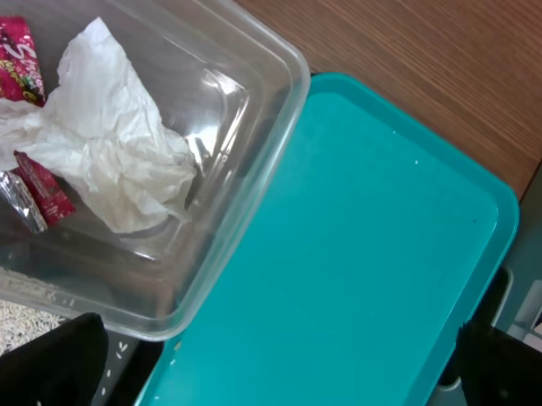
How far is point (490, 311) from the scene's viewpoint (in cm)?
39.2

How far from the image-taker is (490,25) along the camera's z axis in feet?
1.172

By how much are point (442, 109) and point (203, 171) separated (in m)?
0.243

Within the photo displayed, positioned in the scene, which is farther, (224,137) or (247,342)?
(247,342)

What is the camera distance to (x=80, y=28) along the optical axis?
25.8 centimetres

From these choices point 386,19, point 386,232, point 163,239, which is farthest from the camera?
point 386,232

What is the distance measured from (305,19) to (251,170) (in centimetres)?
16.2

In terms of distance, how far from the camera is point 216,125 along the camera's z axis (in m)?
0.298

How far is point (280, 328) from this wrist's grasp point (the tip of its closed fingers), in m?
0.269

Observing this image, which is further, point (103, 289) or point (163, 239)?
point (163, 239)

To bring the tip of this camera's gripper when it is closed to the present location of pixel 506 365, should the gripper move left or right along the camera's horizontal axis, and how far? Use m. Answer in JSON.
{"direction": "right", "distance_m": 0.046}

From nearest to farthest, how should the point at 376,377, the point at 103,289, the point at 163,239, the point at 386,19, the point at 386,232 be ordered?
the point at 103,289
the point at 163,239
the point at 386,19
the point at 386,232
the point at 376,377

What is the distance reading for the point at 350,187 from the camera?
0.343 metres

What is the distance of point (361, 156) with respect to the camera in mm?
340

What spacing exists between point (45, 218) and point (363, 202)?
0.258 metres

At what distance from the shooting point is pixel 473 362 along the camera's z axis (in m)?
0.086

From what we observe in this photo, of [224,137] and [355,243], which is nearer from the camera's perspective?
[224,137]

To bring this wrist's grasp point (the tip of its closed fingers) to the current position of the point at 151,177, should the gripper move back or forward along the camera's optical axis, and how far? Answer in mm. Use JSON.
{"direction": "forward", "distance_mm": 168}

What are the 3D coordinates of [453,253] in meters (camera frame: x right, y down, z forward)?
(0.200, 0.055, 0.394)

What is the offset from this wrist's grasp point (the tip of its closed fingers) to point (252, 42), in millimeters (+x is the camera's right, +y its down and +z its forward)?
(-13, -124, 111)

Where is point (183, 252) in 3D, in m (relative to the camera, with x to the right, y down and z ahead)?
(-0.072, 0.041, 0.306)

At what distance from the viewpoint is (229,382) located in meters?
0.344

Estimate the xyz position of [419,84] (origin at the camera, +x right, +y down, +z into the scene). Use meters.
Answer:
(0.143, -0.115, 0.347)

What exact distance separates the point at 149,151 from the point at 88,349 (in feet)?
0.638

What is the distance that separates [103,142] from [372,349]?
326 mm

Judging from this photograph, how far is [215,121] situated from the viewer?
297 millimetres

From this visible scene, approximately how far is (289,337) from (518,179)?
1.029 ft
